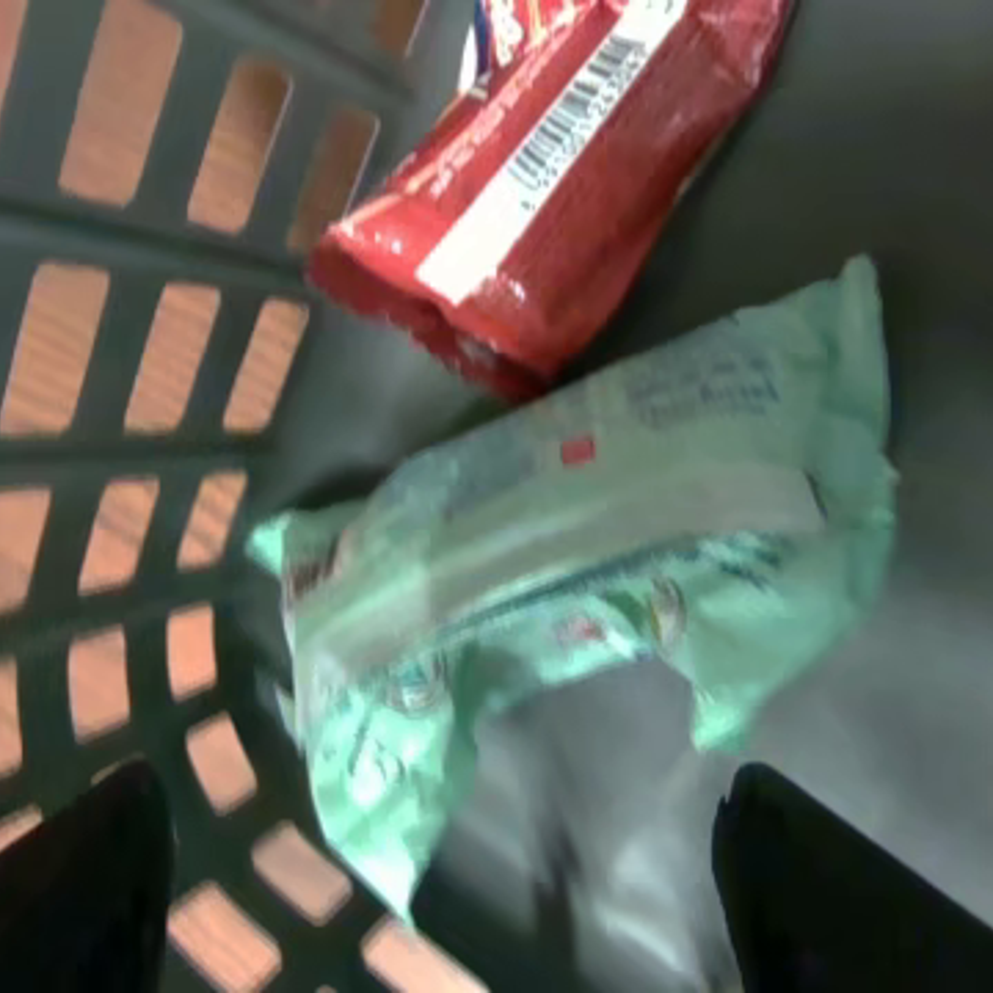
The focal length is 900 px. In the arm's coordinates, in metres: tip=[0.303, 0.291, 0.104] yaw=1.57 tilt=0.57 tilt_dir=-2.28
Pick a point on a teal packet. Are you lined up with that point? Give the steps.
Teal packet: pixel (655, 522)
Going straight down, the gripper lands at: (583, 675)
Offset right in the image ≈ 0.014 m
Offset up in the image ≈ 0.027 m
Image right, in the arm's axes = (cos(yaw), sin(yaw)) = (cos(1.57), sin(1.57)) = (0.001, 1.000)
Image up, in the arm's axes = (-sin(yaw), cos(yaw)) = (-1.000, 0.001)
Move = offset right × image right + offset up × image up = 0.014 × (0.001, 1.000) + 0.027 × (-1.000, 0.001) = (-0.027, 0.014) m
Goal = tip + move = (0.303, 0.291) + (-0.027, 0.014) = (0.276, 0.305) m
Length of the move = √((-0.027)² + 0.014²) = 0.030 m
Lined up (within 0.02 m)? 0.030 ≥ 0.02, so no
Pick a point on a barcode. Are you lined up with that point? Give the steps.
Barcode: pixel (586, 100)
Going straight down, the gripper lands at: (583, 675)
Offset right in the image ≈ -0.002 m
Offset up in the image ≈ 0.090 m
Image right, in the arm's axes = (cos(yaw), sin(yaw)) = (cos(1.57), sin(1.57)) = (0.001, 1.000)
Image up, in the arm's axes = (-sin(yaw), cos(yaw)) = (-1.000, 0.001)
Move = offset right × image right + offset up × image up = -0.002 × (0.001, 1.000) + 0.090 × (-1.000, 0.001) = (-0.090, -0.002) m
Goal = tip + move = (0.303, 0.291) + (-0.090, -0.002) = (0.213, 0.289) m
Length of the move = √((-0.090)² + (-0.002)²) = 0.090 m
Lined up (within 0.02 m)? 0.090 ≥ 0.02, so no
